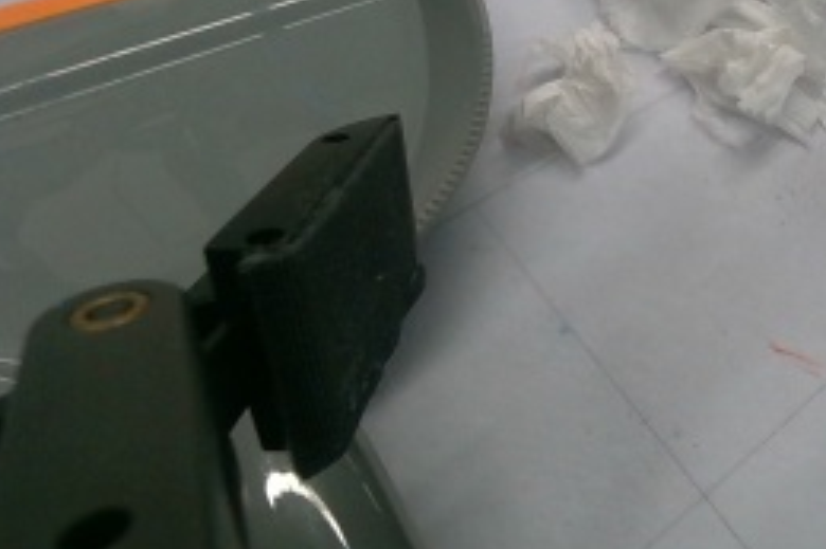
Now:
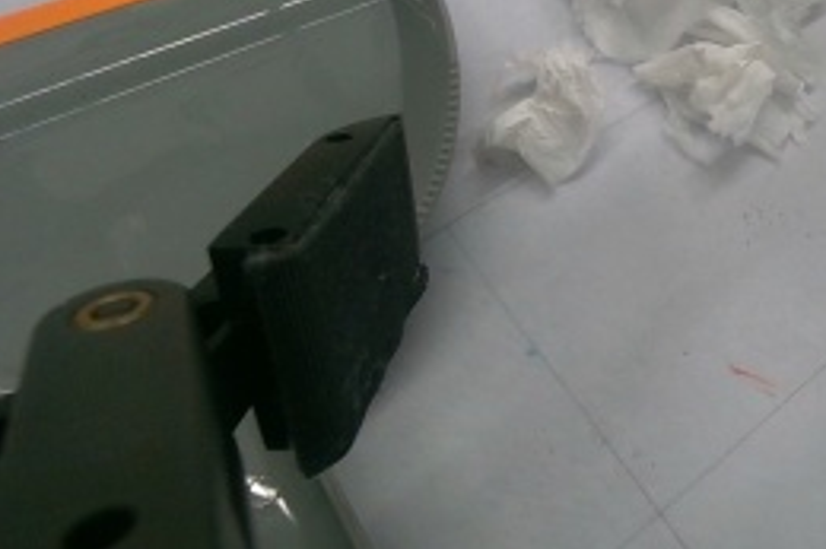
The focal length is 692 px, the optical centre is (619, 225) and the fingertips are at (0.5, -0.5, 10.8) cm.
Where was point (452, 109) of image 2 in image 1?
[483, 93]
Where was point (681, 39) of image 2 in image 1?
[707, 27]
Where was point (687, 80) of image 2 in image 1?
[716, 65]
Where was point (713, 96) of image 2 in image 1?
[742, 79]
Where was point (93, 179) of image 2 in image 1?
[108, 157]
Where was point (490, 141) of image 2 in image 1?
[521, 118]
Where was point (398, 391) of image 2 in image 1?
[425, 368]
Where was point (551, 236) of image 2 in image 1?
[581, 215]
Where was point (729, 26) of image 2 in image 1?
[754, 16]
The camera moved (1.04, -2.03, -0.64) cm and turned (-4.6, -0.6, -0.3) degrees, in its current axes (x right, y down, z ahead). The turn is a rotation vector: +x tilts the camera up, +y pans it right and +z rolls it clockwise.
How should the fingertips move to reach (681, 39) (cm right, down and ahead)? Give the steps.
Same point in image 1: (707, 27)
Lens distortion: small
Without the rotation = (707, 27) rotated by (4.6, 0.6, 0.3) degrees = (718, -34)
Shift in y = -34 − 39 = -73 px
Pixels from centre = -34 − 225 = -259 px
Depth = (focal length × move down − pixels from centre × move ahead) ÷ shift = (692 × (-2.03) − (-259) × (-0.64)) ÷ (-73) = (-1404.76 − 165.76) ÷ (-73) = -1570.52 ÷ (-73) = 21.5 cm
Right of the camera = (x − centre x) × depth ÷ focal length = (681 − 619) × 21.5 ÷ 692 = 1.9 cm
Down from the camera = (y − centre y) × depth ÷ focal length = (39 − 225) × 21.5 ÷ 692 = -5.8 cm
Offset = (right, down, depth) − fingertips = (1.9, -5.8, 21.5) − (0.5, -0.5, 10.8) = (1.4, -5.3, 10.7) cm
Between the fingers? no
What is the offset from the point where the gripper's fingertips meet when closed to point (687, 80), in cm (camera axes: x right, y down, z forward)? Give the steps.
Same point in image 1: (716, 65)
Lens distortion: small
Without the rotation = (716, 65) rotated by (4.6, 0.6, 0.3) degrees = (727, 5)
Shift in y = 5 − 80 = -75 px
Pixels from centre = 5 − 225 = -220 px
Depth = (focal length × move down − pixels from centre × move ahead) ÷ shift = (692 × (-2.03) − (-220) × (-0.64)) ÷ (-75) = (-1404.76 − 140.8) ÷ (-75) = -1545.56 ÷ (-75) = 20.6 cm
Right of the camera = (x − centre x) × depth ÷ focal length = (687 − 619) × 20.6 ÷ 692 = 2.0 cm
Down from the camera = (y − centre y) × depth ÷ focal length = (80 − 225) × 20.6 ÷ 692 = -4.3 cm
Offset = (right, down, depth) − fingertips = (2.0, -4.3, 20.6) − (0.5, -0.5, 10.8) = (1.5, -3.8, 9.8) cm
Between the fingers? no
